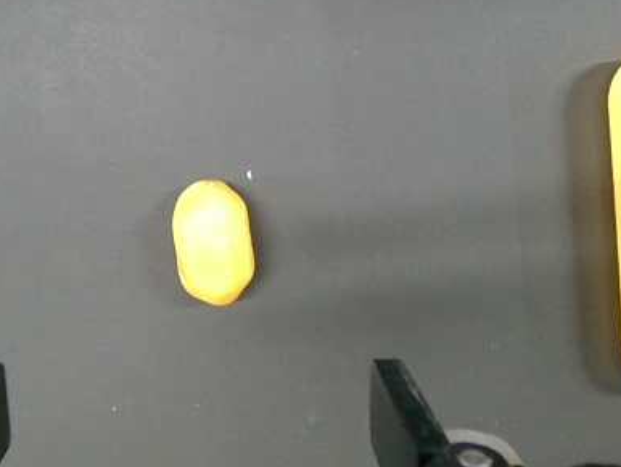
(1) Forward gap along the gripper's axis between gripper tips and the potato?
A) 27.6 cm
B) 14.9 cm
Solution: A) 27.6 cm
